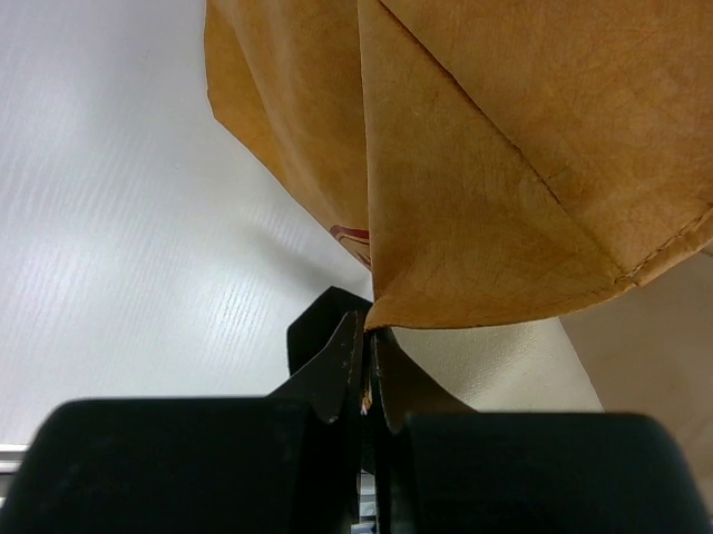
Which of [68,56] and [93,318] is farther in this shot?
[93,318]

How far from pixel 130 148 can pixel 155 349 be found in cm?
14.4

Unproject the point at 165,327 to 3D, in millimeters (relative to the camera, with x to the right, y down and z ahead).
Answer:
(-143, 44, 316)

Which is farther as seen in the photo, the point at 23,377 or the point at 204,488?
the point at 23,377

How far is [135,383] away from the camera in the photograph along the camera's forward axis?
1.047 feet

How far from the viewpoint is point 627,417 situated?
34mm

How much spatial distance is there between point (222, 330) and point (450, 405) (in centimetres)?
28.8

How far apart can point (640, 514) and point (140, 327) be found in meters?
0.33

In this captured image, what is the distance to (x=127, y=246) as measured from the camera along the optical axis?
0.28 meters

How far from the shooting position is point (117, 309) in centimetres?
29.6

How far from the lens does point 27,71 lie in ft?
0.76

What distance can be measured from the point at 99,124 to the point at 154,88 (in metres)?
0.04

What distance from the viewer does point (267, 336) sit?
0.36 m

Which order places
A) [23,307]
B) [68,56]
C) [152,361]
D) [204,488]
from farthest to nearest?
[152,361], [23,307], [68,56], [204,488]

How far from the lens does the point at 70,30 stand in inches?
9.20

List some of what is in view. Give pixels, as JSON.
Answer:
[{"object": "canvas", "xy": [479, 200]}]

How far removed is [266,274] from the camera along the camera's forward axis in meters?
0.34

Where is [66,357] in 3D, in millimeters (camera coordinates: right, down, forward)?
(-200, 61, 291)
